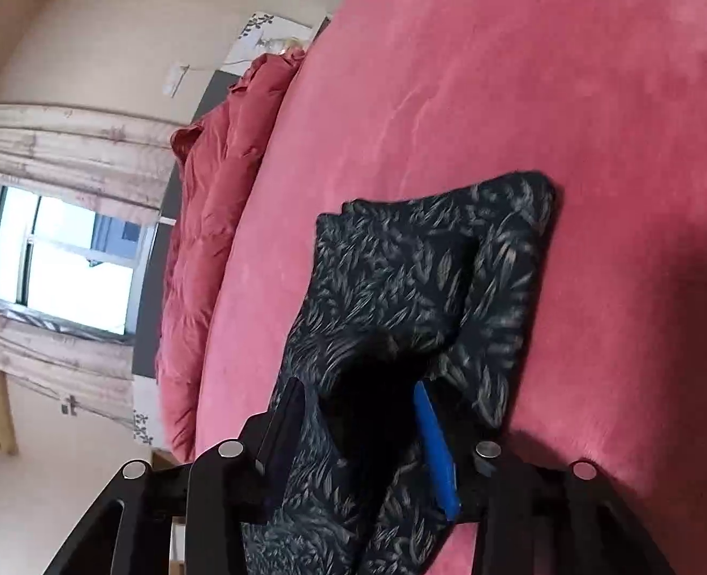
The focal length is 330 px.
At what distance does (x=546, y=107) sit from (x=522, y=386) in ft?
0.350

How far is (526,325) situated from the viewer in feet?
0.317

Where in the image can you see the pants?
(413, 290)

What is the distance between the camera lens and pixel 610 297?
73 millimetres

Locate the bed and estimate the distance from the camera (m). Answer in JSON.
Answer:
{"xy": [601, 107], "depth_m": 0.079}

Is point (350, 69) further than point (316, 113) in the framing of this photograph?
No

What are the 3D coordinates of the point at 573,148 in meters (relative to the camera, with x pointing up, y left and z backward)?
(0.050, -0.076, -0.091)

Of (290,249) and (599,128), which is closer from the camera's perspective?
(599,128)

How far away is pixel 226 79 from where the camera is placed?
154.9 centimetres

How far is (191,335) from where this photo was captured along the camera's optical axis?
1041mm

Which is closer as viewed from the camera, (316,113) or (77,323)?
(316,113)

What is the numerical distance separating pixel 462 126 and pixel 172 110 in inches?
80.99

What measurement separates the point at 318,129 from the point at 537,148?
0.354 metres

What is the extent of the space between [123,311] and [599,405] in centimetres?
224.5

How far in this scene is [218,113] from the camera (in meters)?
1.264

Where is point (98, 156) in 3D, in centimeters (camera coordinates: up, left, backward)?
(76.4, 142.9, -135.5)

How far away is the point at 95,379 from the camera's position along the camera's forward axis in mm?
1553

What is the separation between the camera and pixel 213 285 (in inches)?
40.76

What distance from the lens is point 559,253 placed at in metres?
0.092
